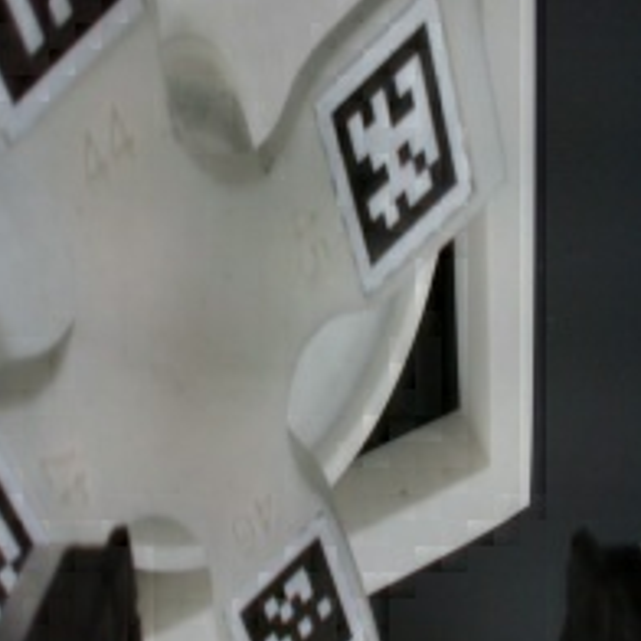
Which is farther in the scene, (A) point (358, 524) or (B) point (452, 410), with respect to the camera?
(B) point (452, 410)

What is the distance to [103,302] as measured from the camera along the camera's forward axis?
0.09m

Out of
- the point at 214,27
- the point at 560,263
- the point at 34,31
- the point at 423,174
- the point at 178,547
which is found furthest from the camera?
the point at 560,263

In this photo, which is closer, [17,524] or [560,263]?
[17,524]

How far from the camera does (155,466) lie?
0.10 meters

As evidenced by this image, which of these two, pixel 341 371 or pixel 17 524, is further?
pixel 341 371

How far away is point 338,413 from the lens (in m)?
0.23

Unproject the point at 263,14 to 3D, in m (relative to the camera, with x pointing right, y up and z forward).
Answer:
(-0.021, 0.063, 0.188)

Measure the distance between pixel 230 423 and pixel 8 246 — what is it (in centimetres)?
12.9

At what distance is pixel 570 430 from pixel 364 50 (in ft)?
0.75

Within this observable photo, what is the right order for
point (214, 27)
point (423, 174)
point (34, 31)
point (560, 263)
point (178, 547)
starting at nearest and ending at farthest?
1. point (34, 31)
2. point (423, 174)
3. point (214, 27)
4. point (178, 547)
5. point (560, 263)

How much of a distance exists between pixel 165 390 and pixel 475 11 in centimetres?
7.1

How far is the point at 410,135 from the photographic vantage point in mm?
99

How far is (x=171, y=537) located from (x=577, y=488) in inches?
8.49

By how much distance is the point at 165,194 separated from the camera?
3.52 inches

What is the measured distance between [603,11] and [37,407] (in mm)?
231

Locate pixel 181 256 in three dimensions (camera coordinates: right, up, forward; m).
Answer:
(-0.025, 0.006, 0.092)

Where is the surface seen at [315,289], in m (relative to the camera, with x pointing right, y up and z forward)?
(-0.001, 0.003, 0.101)

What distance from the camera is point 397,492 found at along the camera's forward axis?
0.766 feet

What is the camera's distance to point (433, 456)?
0.24 meters

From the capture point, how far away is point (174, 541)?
0.22m

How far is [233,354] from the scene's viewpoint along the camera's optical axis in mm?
99

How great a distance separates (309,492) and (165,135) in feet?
0.17
